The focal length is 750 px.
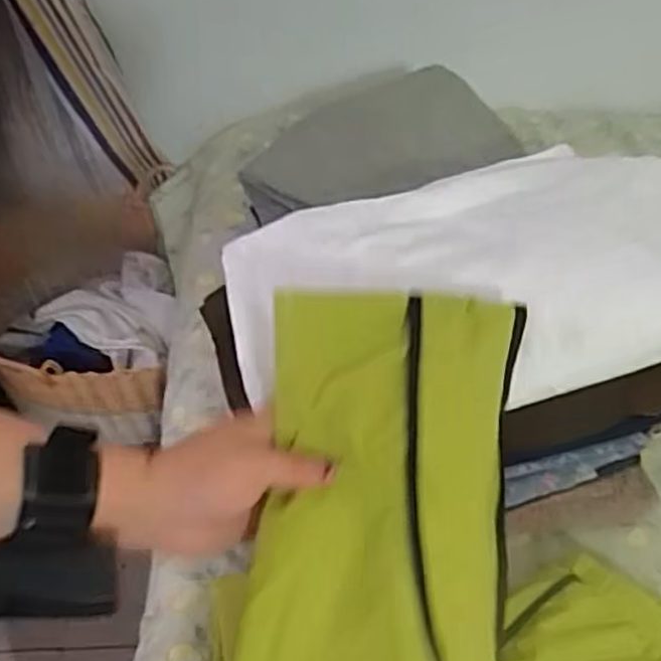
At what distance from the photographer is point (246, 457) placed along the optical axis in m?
0.438

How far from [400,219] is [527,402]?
0.198 metres

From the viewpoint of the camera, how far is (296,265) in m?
0.620

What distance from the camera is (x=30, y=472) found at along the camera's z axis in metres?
0.398

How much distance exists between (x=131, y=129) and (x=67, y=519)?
902 mm

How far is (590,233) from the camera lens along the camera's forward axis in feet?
1.895

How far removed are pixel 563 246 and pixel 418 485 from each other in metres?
0.238

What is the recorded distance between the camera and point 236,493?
1.401ft

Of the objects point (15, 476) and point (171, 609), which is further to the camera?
point (171, 609)

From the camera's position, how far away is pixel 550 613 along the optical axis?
22.60 inches

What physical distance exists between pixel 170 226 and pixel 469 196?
2.284 ft

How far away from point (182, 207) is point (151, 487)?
865 mm

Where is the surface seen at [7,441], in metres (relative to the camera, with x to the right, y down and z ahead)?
(-0.161, 0.058, 0.400)

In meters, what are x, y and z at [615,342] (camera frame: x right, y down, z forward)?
(0.208, 0.008, 0.527)

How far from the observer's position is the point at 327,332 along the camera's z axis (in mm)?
473

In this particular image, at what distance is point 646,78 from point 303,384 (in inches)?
35.58

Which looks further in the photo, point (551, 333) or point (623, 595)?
point (623, 595)

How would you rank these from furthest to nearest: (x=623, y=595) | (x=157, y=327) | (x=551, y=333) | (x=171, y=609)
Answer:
1. (x=157, y=327)
2. (x=171, y=609)
3. (x=623, y=595)
4. (x=551, y=333)

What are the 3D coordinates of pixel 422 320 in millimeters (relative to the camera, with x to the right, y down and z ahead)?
(58, -5, 470)

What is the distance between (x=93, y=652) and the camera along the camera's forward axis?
119.0 cm

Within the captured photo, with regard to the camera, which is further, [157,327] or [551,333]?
[157,327]

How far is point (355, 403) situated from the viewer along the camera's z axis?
17.88 inches

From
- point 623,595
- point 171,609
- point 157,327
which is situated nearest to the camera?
point 623,595
